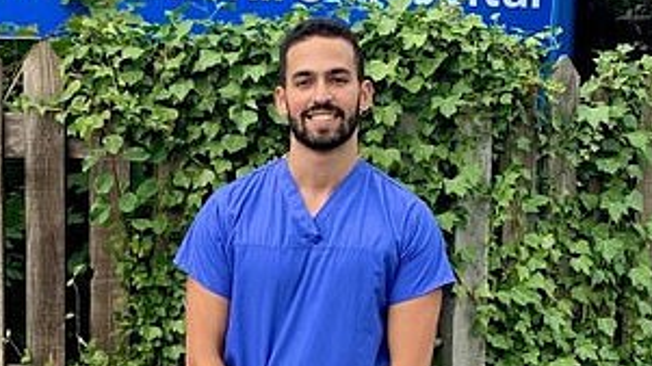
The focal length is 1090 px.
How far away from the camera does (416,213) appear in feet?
7.94

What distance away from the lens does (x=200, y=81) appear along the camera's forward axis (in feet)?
9.50

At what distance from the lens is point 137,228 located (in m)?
2.93

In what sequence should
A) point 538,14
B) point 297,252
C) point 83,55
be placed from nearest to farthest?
point 297,252 < point 83,55 < point 538,14

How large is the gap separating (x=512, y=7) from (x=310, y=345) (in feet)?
6.21

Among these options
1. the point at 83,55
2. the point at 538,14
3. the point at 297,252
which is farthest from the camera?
the point at 538,14

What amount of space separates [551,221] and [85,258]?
133cm

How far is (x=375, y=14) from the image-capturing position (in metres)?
2.95

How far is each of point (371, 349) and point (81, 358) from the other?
996 millimetres

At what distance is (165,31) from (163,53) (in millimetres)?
60

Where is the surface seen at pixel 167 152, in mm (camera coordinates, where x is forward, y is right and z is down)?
(2925, -427, -82)

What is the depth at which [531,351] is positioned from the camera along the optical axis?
3.12 m

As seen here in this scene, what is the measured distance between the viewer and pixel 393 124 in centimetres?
292

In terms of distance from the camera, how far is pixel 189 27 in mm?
2892

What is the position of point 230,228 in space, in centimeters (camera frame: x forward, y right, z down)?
(240, -21, 10)

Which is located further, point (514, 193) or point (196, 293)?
point (514, 193)

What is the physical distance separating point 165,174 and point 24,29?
27.9 inches

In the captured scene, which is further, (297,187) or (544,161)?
(544,161)

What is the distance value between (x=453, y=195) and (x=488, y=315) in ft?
1.13

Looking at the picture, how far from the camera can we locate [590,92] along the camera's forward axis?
3.14 m

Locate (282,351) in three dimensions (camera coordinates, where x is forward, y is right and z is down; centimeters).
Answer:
(236, -9, 36)

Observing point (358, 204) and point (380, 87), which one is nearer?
point (358, 204)

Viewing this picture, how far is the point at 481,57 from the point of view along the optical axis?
2939 millimetres
